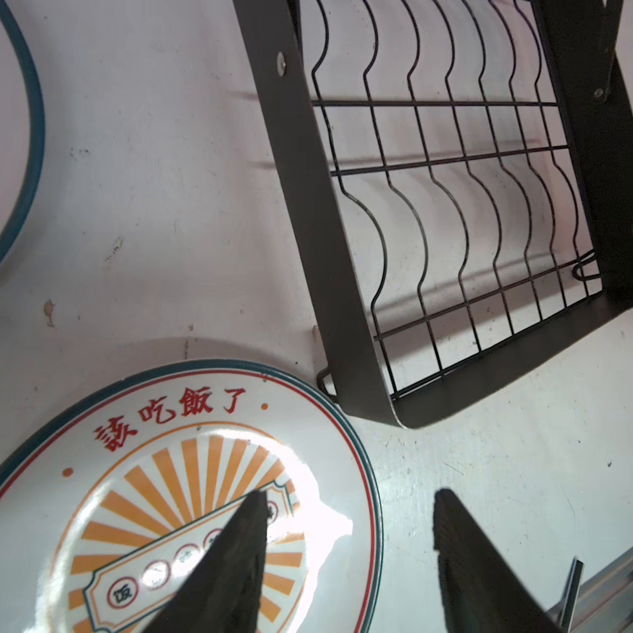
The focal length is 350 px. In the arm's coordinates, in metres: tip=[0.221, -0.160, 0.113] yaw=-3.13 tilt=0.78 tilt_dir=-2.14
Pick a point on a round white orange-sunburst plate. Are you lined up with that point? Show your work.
Round white orange-sunburst plate: at (170, 466)
Where the gripper would land if it went straight down: (253, 446)
Offset right in the picture ~ -0.038 m
Offset up in the picture ~ -0.005 m
Picture right, in the arm's axes = (cos(yaw), sin(yaw)) = (cos(-3.13), sin(-3.13)) = (-1.000, -0.012)
Picture up, in the arm's axes = (-sin(yaw), cos(yaw)) = (0.012, -1.000)
Move = offset right * picture right + offset up * picture up = -0.038 * (-1.000, -0.012) + (-0.005) * (0.012, -1.000) = (0.038, 0.005) m
Target = tip + move = (0.221, -0.160) + (0.038, 0.005) = (0.259, -0.155) m
Length of the move = sqrt(0.038**2 + 0.005**2) = 0.038 m
Lined up (within 0.02 m)? 0.038 >= 0.02, so no
